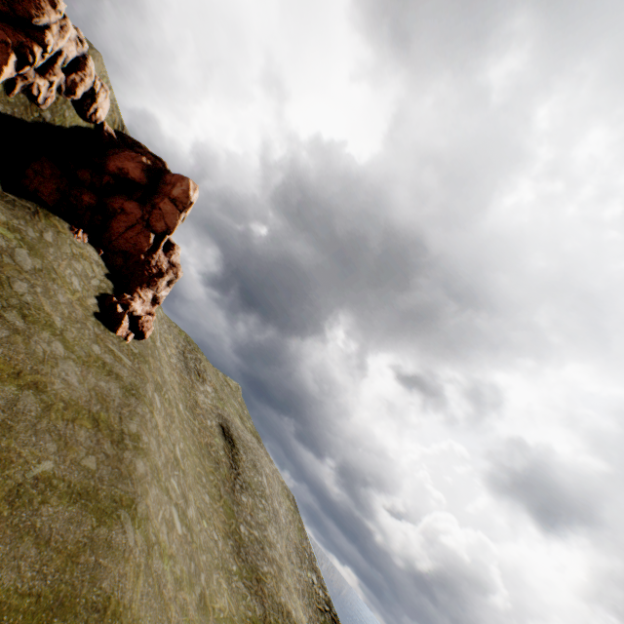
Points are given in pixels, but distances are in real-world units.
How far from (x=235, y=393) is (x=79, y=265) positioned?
186 feet

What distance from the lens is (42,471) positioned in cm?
1002

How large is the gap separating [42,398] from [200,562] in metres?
13.8

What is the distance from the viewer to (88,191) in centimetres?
1956

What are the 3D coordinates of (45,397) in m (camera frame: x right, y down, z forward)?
(-9.90, 3.17, 11.58)

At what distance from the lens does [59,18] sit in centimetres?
1560

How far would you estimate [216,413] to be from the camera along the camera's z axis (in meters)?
41.0

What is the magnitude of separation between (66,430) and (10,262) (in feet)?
24.7

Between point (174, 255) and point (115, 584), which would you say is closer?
point (115, 584)

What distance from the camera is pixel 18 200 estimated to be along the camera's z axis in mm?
15648

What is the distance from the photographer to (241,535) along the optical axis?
26391mm

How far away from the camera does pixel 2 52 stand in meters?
14.2

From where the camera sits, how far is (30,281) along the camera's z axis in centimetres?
1360

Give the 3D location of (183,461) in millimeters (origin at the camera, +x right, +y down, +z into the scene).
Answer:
(-8809, 10283, 21438)

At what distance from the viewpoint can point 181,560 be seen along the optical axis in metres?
15.7

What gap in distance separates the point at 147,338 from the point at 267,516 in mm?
24242

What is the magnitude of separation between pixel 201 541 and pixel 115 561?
37.4ft

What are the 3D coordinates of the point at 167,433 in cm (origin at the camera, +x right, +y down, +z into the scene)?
(-886, 743, 1909)

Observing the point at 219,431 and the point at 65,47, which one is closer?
the point at 65,47

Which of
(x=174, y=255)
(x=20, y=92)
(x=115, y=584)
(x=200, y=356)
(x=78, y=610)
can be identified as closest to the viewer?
(x=78, y=610)

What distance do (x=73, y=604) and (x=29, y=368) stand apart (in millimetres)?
7763

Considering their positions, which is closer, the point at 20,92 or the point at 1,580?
the point at 1,580

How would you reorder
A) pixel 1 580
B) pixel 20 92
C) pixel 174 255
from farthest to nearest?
1. pixel 174 255
2. pixel 20 92
3. pixel 1 580
